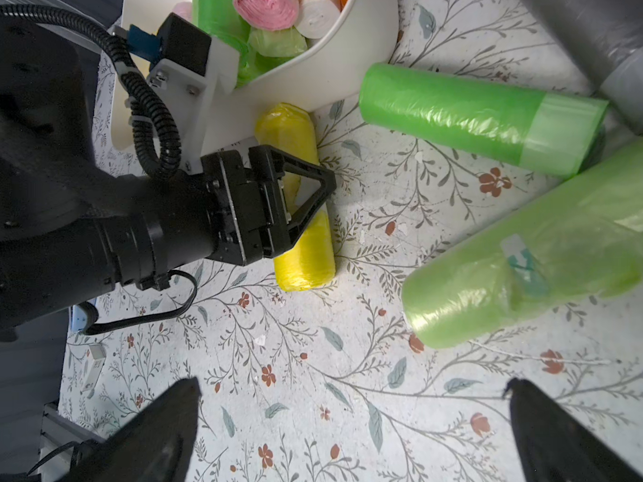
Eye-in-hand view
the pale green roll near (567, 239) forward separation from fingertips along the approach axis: 0.063 m
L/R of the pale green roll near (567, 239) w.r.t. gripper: right
